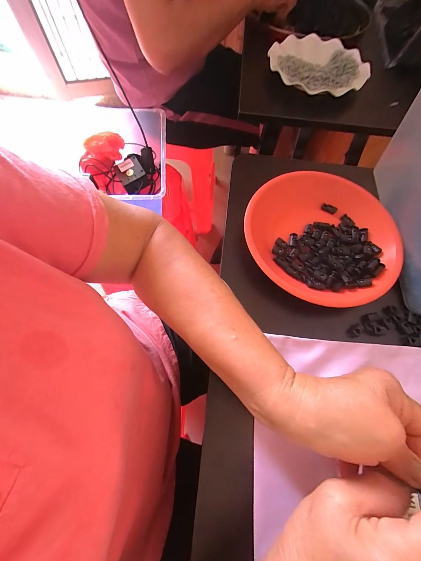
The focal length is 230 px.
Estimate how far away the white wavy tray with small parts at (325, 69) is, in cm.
45.4
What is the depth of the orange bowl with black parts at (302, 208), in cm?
30.3
